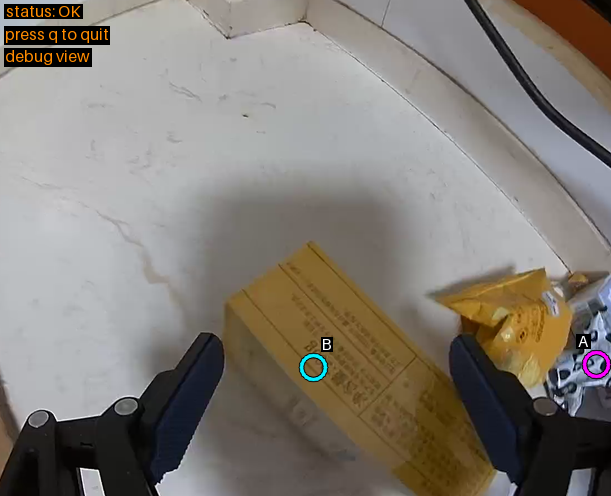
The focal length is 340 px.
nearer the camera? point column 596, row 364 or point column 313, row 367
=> point column 313, row 367
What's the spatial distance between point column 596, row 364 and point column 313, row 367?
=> approx. 17.1 cm
